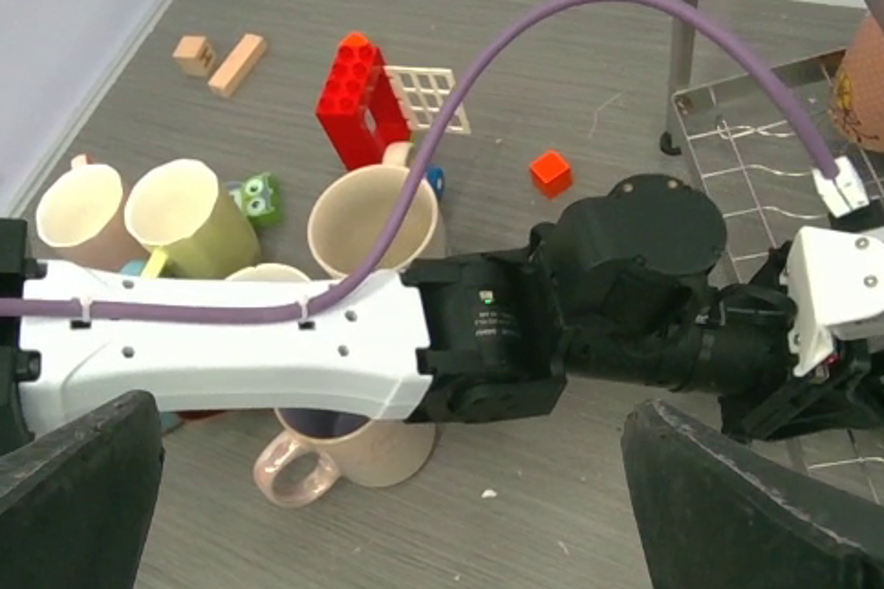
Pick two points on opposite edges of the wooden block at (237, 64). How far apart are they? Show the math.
Actual size ≈ 7.6 cm
Opposite edges: (217, 91), (259, 36)
Apparent size = √((259 - 217)² + (91 - 36)²) = 69 px
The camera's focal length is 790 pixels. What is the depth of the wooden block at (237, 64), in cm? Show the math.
Depth = focal length × actual size / apparent size = 790 × 7.6 / 69 = 87.0 cm
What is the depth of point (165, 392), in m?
0.343
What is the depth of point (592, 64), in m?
0.731
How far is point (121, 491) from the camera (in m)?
0.129
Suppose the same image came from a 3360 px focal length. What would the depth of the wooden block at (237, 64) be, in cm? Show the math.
Depth = focal length × actual size / apparent size = 3360 × 7.6 / 69 = 370.1 cm
